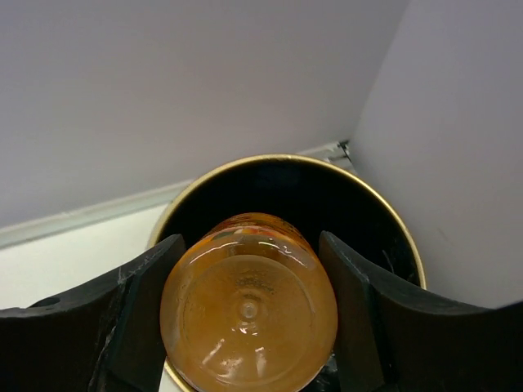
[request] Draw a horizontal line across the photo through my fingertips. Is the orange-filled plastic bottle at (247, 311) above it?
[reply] No.
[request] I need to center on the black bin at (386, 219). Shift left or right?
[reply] Right.
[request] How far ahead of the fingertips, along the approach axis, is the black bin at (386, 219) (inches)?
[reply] 3.6 in.
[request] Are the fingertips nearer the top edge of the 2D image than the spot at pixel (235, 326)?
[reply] Yes.
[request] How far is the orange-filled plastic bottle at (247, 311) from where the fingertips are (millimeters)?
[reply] 45 mm.
